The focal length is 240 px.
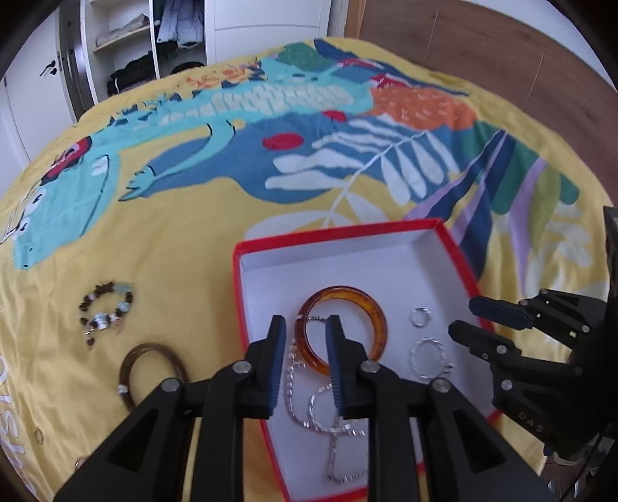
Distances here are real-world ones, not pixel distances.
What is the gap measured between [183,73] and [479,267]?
1.127 m

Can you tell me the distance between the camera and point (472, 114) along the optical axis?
0.331m

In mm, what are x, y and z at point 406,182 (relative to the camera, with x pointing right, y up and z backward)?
(139, 107, -294)

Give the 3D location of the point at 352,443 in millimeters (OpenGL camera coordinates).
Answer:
(36, -141, -140)

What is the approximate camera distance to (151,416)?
0.051 metres

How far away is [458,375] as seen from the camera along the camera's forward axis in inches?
6.61

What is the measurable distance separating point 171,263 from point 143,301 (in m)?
0.047

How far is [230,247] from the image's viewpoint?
0.220m

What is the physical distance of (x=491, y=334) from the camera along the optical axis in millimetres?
116

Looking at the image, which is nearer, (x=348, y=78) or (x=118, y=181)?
(x=118, y=181)

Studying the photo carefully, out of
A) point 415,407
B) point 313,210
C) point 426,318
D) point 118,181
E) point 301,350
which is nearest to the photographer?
point 415,407

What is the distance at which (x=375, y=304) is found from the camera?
0.631ft

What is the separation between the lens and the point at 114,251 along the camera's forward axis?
0.683ft

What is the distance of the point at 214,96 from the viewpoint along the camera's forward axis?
0.451m

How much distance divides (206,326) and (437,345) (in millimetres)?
205

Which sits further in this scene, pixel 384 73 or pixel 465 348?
pixel 384 73

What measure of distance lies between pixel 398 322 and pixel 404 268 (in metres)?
0.058
